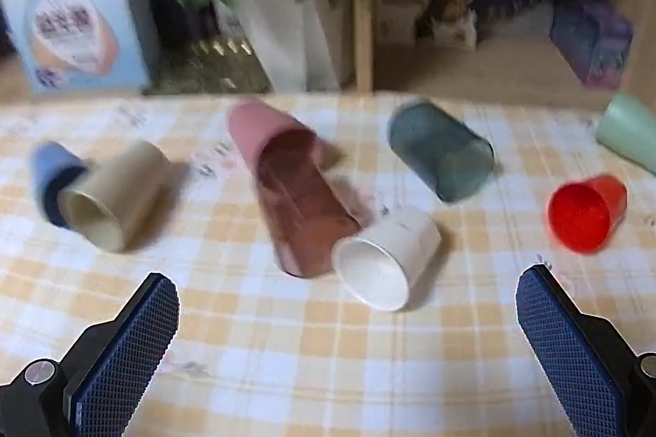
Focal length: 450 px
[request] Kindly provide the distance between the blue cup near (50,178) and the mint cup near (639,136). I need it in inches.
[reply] 24.5 in
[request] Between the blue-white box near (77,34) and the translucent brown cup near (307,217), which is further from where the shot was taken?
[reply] The blue-white box
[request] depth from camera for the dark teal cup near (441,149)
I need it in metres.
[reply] 0.390 m
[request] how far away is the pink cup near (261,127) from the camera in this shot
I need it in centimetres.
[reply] 41.0 cm
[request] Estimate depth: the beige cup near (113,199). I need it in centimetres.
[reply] 35.2 cm
